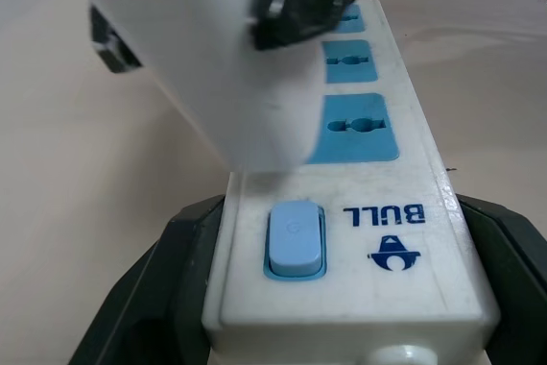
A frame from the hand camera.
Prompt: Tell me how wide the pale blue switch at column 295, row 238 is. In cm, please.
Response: Approximately 1.2 centimeters

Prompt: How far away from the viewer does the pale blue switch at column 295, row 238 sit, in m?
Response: Approximately 0.077 meters

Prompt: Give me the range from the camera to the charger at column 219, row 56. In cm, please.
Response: Approximately 5.7 centimeters

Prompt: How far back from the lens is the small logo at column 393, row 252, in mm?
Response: Approximately 77 millimeters

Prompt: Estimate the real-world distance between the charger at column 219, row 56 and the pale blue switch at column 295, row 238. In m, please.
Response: Approximately 0.038 meters

